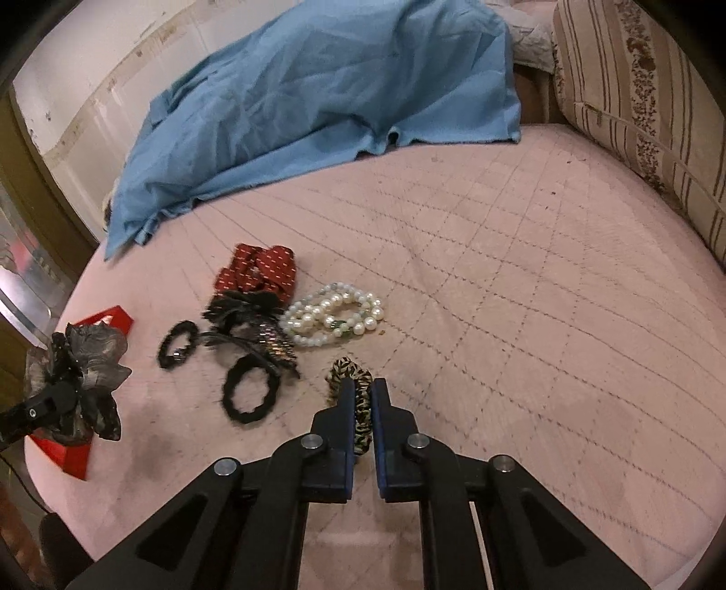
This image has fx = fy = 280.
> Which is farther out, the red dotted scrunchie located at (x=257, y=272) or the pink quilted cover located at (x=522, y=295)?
the red dotted scrunchie
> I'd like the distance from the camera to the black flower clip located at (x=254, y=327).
~18.4cm
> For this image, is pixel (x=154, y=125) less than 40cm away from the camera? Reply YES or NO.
NO
